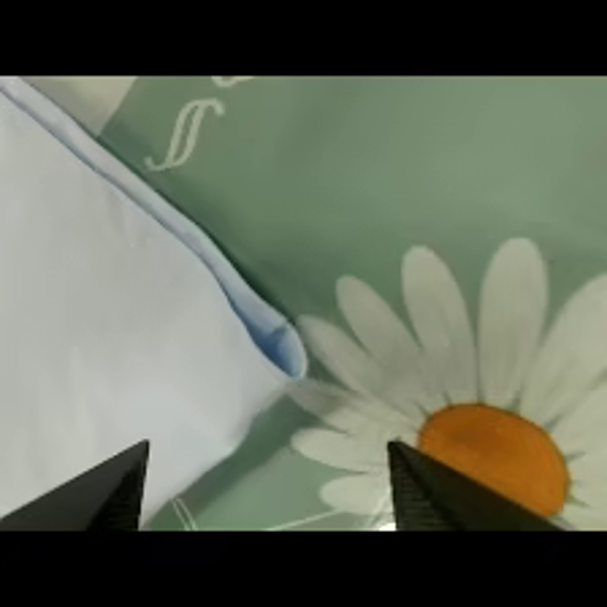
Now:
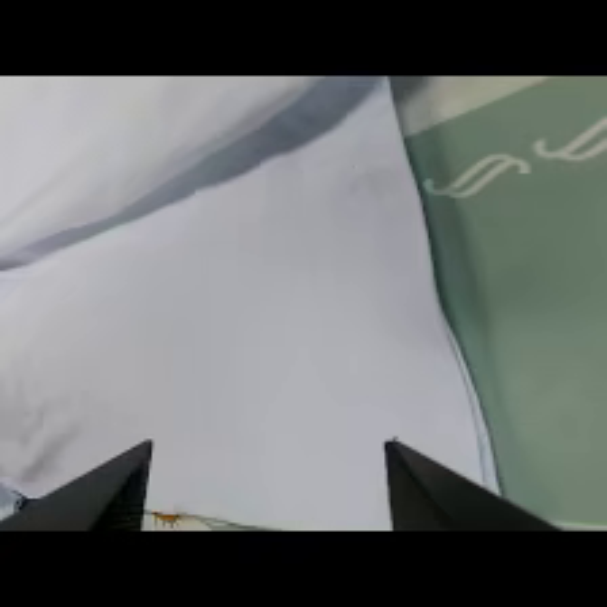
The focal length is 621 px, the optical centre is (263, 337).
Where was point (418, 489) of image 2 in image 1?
on the gripper
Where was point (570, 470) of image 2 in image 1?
[293, 465]
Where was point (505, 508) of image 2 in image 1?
on the gripper
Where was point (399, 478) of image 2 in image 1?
on the gripper
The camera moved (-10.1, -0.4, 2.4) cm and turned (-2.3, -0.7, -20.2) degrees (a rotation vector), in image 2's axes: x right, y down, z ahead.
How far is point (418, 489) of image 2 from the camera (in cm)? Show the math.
In image 1: it moves with the camera, so can't triangulate
Estimated depth ≈ 16.6 cm
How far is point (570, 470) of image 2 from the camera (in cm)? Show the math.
In image 1: (293, 465)
Lens distortion: small
Corrected for the turn = (293, 465) rotated by (2.3, 0.7, 20.2) degrees = (259, 444)
Parallax in x = 259 − 570 = -311 px
Pixels from centre = 259 − 263 = -4 px
Depth = (focal length × move right − pixels from centre × move ahead) / parallax = (621 × (-10.1) − (-4) × 2.4) / (-311) = (-6272.1 − (-9.6)) / (-311) = -6262.5 / (-311) = 20.1 cm
